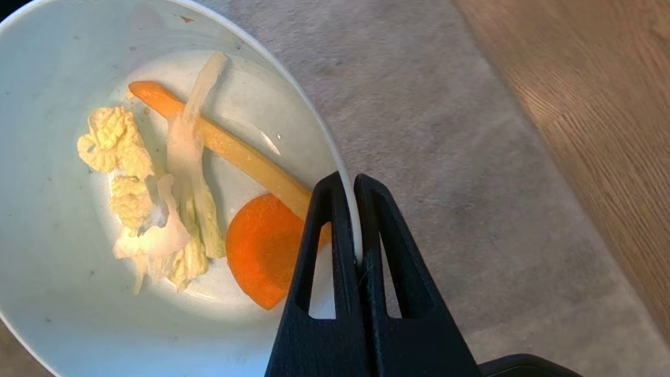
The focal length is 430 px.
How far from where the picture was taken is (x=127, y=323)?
0.152 metres

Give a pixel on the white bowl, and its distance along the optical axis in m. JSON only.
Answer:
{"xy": [57, 240], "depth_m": 0.144}

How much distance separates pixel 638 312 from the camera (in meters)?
0.769

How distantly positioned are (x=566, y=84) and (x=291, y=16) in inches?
19.79

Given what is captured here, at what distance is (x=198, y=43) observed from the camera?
13.3 cm

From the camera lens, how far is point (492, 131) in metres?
0.734

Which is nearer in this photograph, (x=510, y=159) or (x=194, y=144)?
(x=194, y=144)

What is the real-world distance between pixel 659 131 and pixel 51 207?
890mm

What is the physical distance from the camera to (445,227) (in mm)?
753

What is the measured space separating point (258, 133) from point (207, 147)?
20 mm

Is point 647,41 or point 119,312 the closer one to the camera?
point 119,312

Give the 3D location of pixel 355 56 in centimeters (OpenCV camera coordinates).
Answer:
(3.5, -23.1, 75.2)

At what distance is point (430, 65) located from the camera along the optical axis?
2.417 ft

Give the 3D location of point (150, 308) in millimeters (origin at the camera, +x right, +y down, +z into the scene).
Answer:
(-71, 46, 159)

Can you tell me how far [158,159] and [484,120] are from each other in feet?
2.209

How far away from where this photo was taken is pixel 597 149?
75.6 centimetres

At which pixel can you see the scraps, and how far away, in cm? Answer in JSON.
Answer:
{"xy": [184, 206], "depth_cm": 14.9}

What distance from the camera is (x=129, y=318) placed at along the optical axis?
15.3 cm
